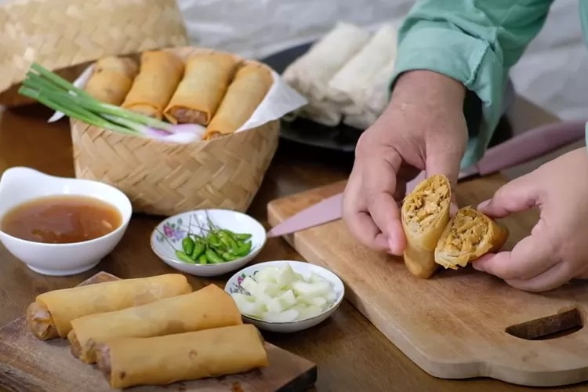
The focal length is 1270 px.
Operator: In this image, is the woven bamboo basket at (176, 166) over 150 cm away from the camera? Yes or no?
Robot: No.
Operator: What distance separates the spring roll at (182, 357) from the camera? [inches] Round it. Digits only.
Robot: 33
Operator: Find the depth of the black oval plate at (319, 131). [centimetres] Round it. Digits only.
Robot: 119
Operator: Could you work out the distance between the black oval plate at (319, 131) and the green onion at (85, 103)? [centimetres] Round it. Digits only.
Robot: 23
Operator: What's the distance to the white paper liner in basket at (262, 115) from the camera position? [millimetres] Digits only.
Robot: 1086
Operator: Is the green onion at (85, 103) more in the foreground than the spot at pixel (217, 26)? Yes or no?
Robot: Yes.
